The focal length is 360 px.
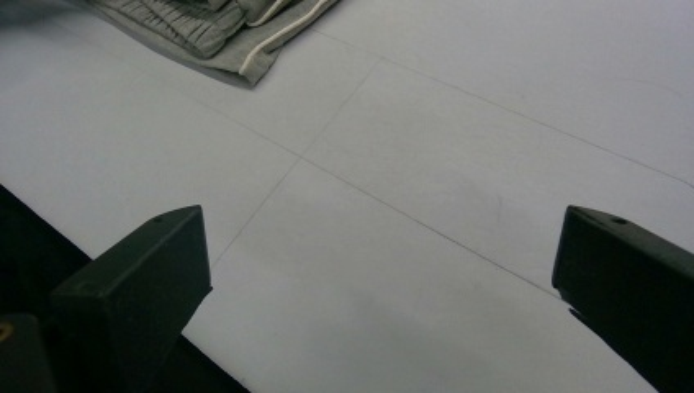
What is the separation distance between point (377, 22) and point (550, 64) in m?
0.121

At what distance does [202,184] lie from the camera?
0.675ft

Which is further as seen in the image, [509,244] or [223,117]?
[223,117]

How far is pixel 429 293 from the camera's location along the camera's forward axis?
171mm

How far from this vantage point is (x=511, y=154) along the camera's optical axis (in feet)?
0.664

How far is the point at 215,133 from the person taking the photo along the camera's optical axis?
8.71 inches

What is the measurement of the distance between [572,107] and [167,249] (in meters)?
0.233

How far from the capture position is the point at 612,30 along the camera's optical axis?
0.240 metres

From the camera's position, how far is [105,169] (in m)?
0.214

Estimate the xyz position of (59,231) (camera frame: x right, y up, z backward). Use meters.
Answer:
(-0.160, -0.020, -0.198)

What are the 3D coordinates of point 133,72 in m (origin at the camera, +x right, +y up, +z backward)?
(-0.150, 0.087, -0.249)

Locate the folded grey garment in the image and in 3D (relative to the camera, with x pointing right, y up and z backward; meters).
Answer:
[203, 31], at (-0.094, 0.109, -0.234)

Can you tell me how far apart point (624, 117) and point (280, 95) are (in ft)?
0.686

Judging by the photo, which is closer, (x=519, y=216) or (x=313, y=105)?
(x=519, y=216)

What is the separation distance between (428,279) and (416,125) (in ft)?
0.305

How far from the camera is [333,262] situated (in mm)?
181

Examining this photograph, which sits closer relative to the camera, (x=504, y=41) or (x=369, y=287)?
(x=369, y=287)

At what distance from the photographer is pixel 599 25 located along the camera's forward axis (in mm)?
243
